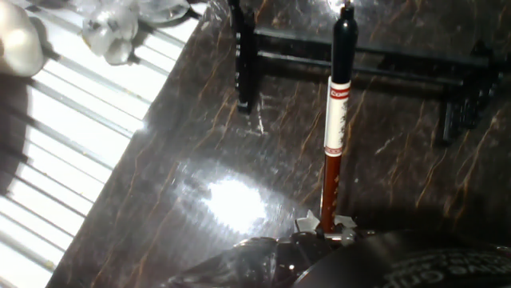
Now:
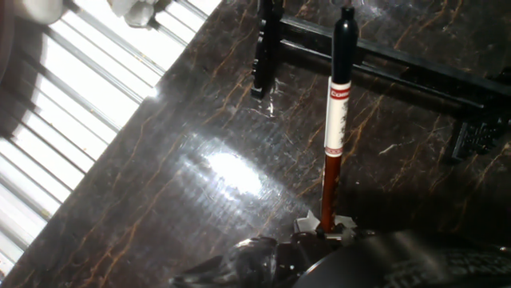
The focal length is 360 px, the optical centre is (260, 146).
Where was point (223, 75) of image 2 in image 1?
[209, 97]
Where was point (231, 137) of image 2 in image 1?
[225, 156]
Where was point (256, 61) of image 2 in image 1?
[238, 75]
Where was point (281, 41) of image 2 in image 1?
[258, 52]
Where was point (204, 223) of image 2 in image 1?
[211, 247]
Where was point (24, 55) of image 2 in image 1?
[11, 110]
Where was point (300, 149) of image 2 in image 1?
[295, 156]
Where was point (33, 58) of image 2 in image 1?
[20, 111]
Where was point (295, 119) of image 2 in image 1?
[285, 128]
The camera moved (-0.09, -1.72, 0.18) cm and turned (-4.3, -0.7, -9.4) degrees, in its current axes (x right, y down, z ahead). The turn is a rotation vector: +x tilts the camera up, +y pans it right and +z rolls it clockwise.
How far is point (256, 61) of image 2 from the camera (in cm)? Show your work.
In image 1: (238, 75)
Lens distortion: small
With the camera's turn undone = (238, 75) rotated by (4.3, 0.7, 9.4) degrees = (256, 44)
Disparity in y = 44 - 61 = -17 px
Pixels from centre = 44 - 146 = -102 px
Depth = (focal length · move down - pixels from centre · move ahead) / disparity = (360 · (-1.72) - (-102) · 0.18) / (-17) = (-619.2 - (-18.36)) / (-17) = -600.84 / (-17) = 35.3 cm
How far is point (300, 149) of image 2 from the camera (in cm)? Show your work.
In image 1: (295, 156)
Lens distortion: small
With the camera's turn undone = (295, 156) rotated by (4.3, 0.7, 9.4) degrees = (300, 135)
Disparity in y = 135 - 149 = -14 px
Pixels from centre = 135 - 146 = -11 px
Depth = (focal length · move down - pixels from centre · move ahead) / disparity = (360 · (-1.72) - (-11) · 0.18) / (-14) = (-619.2 - (-1.98)) / (-14) = -617.22 / (-14) = 44.1 cm
